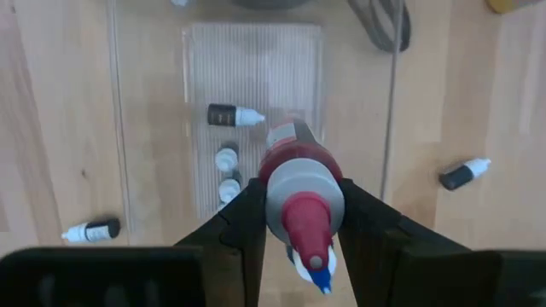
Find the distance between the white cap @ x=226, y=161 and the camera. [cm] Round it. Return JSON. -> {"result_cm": 22}
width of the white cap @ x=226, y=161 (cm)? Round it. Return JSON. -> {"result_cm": 2}
